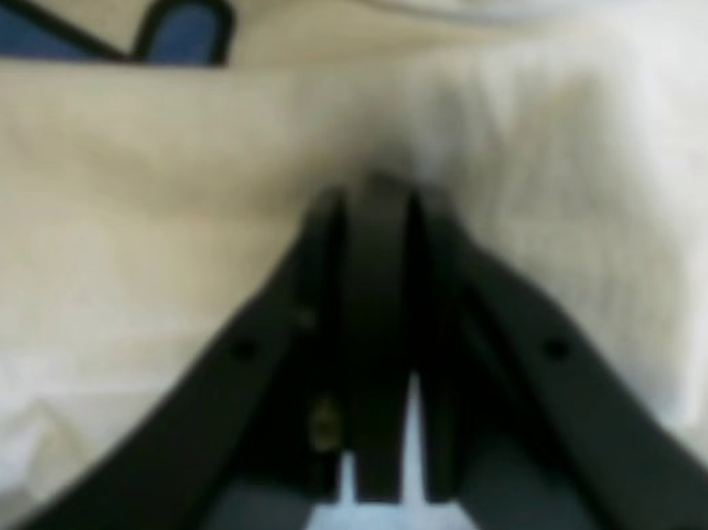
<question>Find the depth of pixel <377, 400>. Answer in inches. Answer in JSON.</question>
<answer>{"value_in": 3.6}</answer>
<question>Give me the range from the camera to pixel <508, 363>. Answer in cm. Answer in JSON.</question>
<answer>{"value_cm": 8.2}</answer>
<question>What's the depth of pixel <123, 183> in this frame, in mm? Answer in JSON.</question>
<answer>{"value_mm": 130}</answer>
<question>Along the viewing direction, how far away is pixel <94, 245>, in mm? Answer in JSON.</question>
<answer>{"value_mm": 132}</answer>
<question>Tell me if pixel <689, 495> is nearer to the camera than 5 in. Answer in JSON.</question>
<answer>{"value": true}</answer>
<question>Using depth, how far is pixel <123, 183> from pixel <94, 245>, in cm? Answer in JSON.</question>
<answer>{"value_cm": 1.2}</answer>
